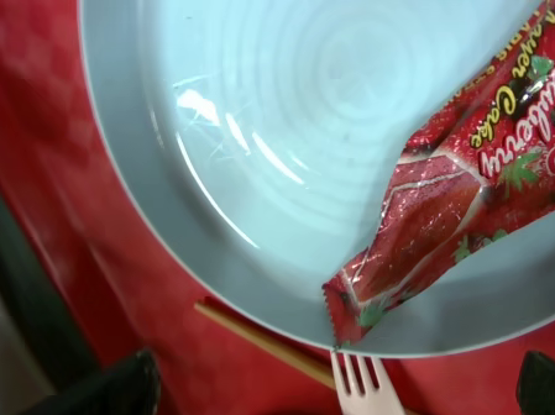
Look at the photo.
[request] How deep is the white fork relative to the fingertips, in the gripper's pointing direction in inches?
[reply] 1.7
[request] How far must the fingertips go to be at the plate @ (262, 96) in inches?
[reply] 3.7
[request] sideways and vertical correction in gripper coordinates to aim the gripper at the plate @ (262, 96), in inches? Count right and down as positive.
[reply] [-1.0, -2.1]
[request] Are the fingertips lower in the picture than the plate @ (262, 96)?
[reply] yes
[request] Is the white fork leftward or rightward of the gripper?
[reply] right
